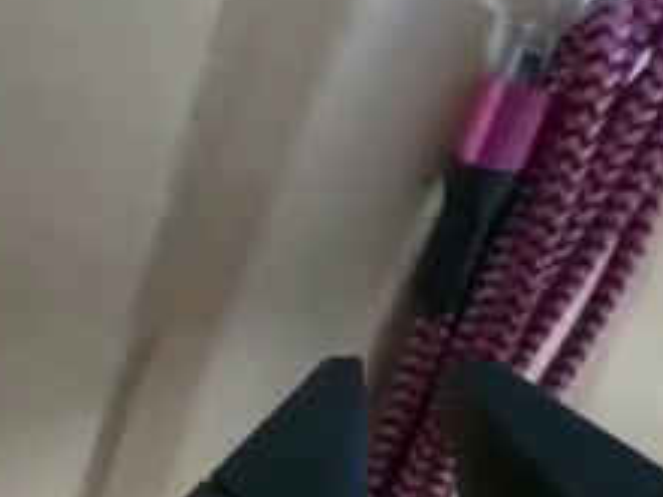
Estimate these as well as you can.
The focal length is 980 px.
How far from the camera would you say the spot at pixel x=456, y=67 is? 0.125 metres
How far off is the spot at pixel x=568, y=438 from whoever took this picture? 0.083 metres
What's the range from the camera to the spot at pixel x=97, y=103? 0.100 metres
Give an estimate of the distance between the spot at pixel x=568, y=438 and the spot at pixel x=456, y=67. 0.058 metres
How much more distant from the viewpoint is the spot at pixel x=191, y=251 than the spot at pixel x=580, y=477? 0.040 metres
How far off is the spot at pixel x=414, y=215 from whoever took this picture? 0.133 metres
